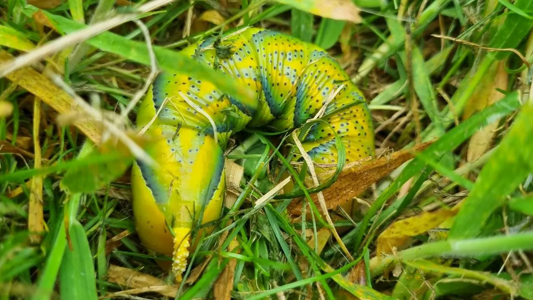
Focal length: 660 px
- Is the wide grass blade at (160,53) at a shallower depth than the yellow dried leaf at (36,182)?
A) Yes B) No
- A
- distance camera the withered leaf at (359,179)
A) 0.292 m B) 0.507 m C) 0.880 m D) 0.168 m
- D
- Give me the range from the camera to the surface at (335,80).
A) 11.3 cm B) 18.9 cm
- B
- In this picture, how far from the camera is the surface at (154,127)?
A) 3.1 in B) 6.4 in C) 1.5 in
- B
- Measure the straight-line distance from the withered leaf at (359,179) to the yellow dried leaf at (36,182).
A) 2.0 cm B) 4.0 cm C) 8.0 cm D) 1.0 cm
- C
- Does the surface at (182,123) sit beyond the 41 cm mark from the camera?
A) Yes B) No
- B
